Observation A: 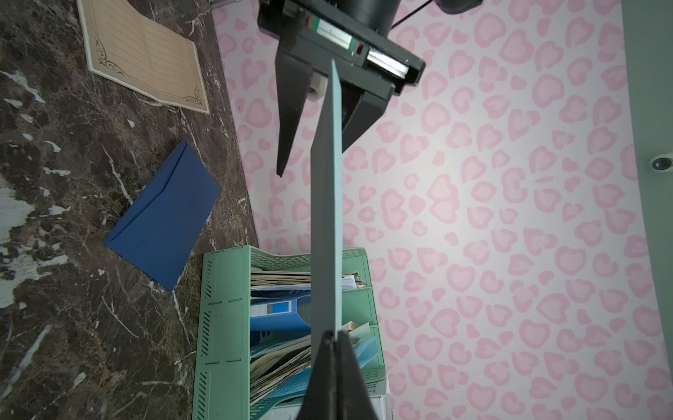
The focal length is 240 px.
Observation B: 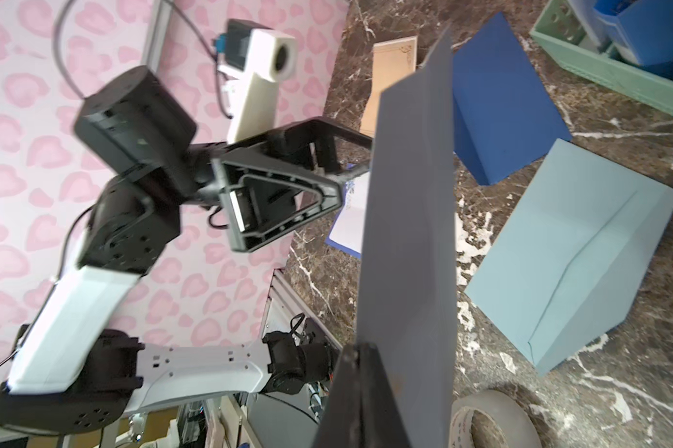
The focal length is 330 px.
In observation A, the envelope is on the left.
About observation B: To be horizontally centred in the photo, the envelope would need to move left.
